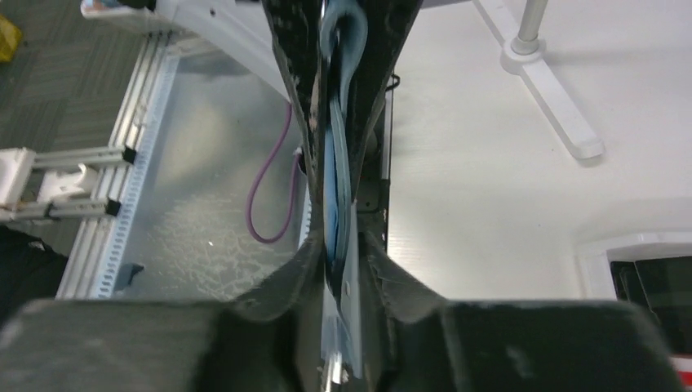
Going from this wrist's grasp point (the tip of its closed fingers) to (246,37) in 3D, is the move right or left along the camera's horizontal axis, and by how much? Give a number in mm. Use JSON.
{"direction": "left", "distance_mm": 95}

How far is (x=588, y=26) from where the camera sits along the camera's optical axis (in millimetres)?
506

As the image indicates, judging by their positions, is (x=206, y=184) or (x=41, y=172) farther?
(x=41, y=172)

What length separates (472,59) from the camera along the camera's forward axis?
0.545 metres

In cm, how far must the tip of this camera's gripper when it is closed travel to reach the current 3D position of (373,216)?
35.6

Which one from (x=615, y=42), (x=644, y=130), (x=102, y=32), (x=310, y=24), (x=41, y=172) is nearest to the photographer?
(x=310, y=24)

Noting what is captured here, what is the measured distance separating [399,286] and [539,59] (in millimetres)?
523

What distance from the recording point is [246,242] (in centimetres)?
55.0

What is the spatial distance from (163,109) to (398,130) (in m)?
0.488

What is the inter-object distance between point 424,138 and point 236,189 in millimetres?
317

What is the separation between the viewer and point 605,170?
43.5 centimetres

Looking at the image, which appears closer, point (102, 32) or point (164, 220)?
point (164, 220)

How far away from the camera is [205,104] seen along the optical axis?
2.246ft

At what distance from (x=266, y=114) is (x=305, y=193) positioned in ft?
0.600

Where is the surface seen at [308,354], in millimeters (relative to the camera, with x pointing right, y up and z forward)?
(-7, -33, 74)

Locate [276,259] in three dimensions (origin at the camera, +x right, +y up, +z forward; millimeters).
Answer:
(-101, -92, 524)

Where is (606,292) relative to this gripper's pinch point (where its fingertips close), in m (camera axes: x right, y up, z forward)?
(0.271, -0.081, 0.209)

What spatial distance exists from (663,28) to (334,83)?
59.3 centimetres

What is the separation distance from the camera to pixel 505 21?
0.526m

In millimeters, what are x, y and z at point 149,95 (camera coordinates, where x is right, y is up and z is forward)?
(-411, 214, 739)

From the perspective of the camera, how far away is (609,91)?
0.466 m

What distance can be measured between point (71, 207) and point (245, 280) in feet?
1.325

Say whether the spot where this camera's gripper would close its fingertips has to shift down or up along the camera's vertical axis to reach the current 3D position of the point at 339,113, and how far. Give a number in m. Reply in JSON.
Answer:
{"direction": "up", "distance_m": 0.045}

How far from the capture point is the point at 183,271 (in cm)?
56.5

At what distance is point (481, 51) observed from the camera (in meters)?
0.544

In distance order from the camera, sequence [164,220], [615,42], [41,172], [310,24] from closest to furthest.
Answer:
[310,24], [615,42], [164,220], [41,172]

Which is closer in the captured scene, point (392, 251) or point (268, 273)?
point (392, 251)
